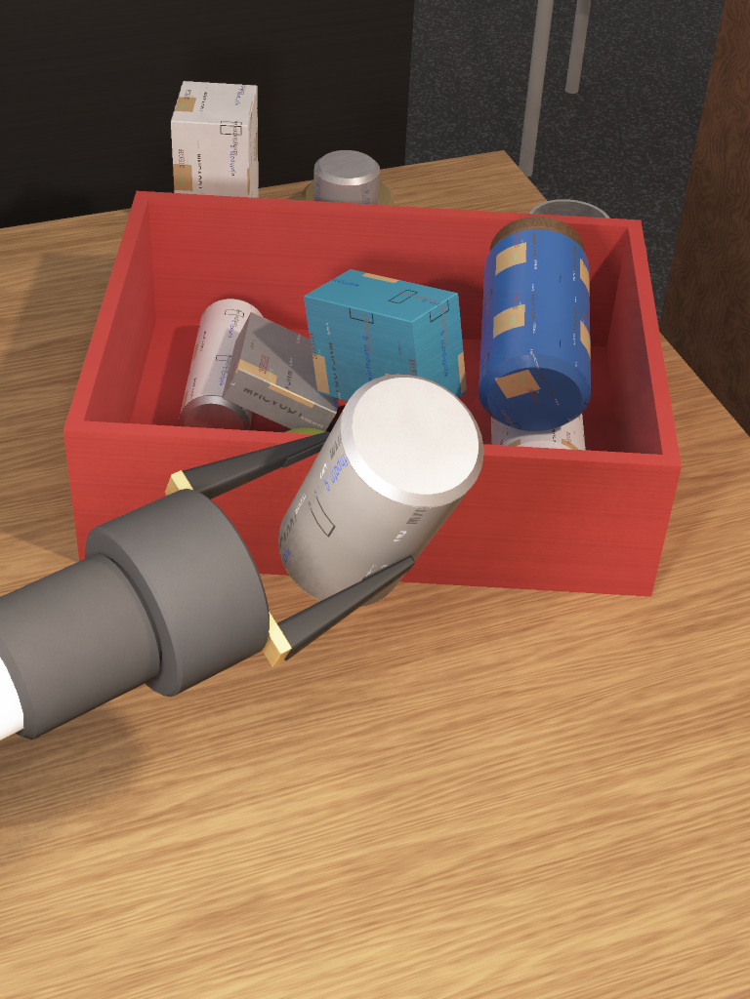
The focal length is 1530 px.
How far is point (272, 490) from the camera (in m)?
1.016
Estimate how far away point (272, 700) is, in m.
0.983
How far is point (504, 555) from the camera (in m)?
1.047
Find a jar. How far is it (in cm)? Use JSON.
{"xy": [535, 326], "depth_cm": 104.5}
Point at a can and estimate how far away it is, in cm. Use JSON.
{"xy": [380, 484], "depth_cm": 65.2}
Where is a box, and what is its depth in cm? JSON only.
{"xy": [216, 139], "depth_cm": 129.7}
